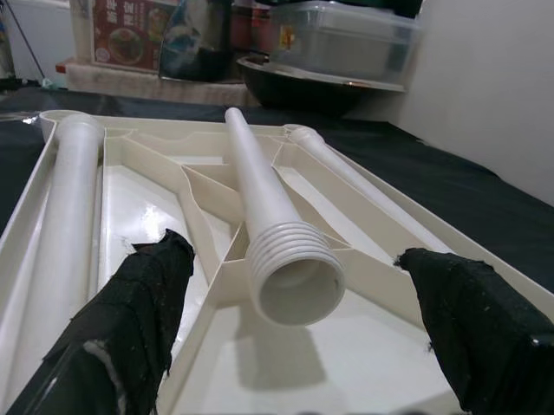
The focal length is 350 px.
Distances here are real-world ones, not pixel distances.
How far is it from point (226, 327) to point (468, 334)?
6.03 inches

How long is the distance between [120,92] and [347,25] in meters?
0.651

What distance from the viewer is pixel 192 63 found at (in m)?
1.031

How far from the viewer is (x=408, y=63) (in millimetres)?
840

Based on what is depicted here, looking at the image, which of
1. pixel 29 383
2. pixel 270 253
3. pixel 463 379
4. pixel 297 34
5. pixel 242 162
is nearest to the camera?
pixel 29 383

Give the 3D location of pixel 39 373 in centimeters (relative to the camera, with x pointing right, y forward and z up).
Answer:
(-3.7, 5.6, -2.6)

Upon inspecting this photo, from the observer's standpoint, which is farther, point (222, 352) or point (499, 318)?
point (222, 352)

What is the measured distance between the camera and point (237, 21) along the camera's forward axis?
3.541 feet

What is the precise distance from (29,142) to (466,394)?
48.3 cm

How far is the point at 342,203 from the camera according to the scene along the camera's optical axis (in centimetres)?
35.9

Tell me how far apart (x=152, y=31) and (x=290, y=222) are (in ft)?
3.322

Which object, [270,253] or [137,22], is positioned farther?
[137,22]

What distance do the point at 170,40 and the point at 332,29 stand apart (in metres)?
0.497

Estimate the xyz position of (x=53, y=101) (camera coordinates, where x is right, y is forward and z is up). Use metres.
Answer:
(-0.394, 0.623, 0.186)

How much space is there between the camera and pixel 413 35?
2.612 feet

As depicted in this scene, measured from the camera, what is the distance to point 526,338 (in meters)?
0.061

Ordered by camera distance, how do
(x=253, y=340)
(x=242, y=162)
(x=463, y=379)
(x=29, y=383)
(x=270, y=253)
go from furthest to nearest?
(x=242, y=162) > (x=253, y=340) > (x=270, y=253) > (x=463, y=379) > (x=29, y=383)

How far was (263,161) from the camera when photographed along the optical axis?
271 mm

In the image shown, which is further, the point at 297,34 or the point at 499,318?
the point at 297,34

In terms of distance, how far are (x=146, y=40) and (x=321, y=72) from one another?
53.3 centimetres

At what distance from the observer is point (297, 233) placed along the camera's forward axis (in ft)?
0.551

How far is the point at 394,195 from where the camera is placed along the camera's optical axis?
0.370 metres

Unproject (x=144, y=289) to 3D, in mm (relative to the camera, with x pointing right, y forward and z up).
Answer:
(-27, 72, -17)
